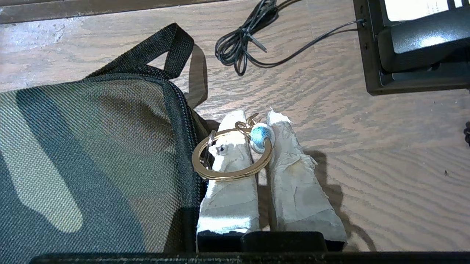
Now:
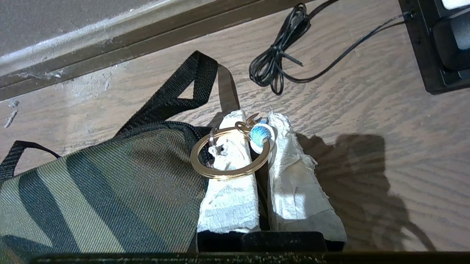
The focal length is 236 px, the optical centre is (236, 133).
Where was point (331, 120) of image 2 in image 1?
[285, 106]
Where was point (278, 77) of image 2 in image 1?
[242, 58]
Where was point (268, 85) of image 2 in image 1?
[232, 65]
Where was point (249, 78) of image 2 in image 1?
[214, 55]
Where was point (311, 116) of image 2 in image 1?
[268, 99]
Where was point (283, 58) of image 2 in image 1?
[249, 42]
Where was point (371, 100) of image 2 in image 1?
[321, 93]
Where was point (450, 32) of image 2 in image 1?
[390, 37]
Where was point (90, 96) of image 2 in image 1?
[34, 47]
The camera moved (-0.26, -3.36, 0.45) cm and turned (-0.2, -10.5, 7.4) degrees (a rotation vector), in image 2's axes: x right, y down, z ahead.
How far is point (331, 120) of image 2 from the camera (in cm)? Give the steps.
Match in image 1: (285, 106)
Lens distortion: small
Without the rotation = (285, 106) rotated by (0.2, 10.5, -7.4) degrees = (328, 94)
Disparity in y = 94 − 120 = -26 px
Pixels from centre = 94 − 133 = -39 px
Depth = (focal length × move down − pixels from centre × move ahead) ÷ disparity = (236 × (-3.36) − (-39) × 0.45) ÷ (-26) = (-792.96 − (-17.55)) ÷ (-26) = -775.41 ÷ (-26) = 29.8 cm
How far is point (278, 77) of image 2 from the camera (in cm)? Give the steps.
Match in image 1: (242, 58)
Lens distortion: small
Without the rotation = (242, 58) rotated by (0.2, 10.5, -7.4) degrees = (276, 53)
Disparity in y = 53 − 77 = -24 px
Pixels from centre = 53 − 133 = -80 px
Depth = (focal length × move down − pixels from centre × move ahead) ÷ disparity = (236 × (-3.36) − (-80) × 0.45) ÷ (-24) = (-792.96 − (-36)) ÷ (-24) = -756.96 ÷ (-24) = 31.5 cm
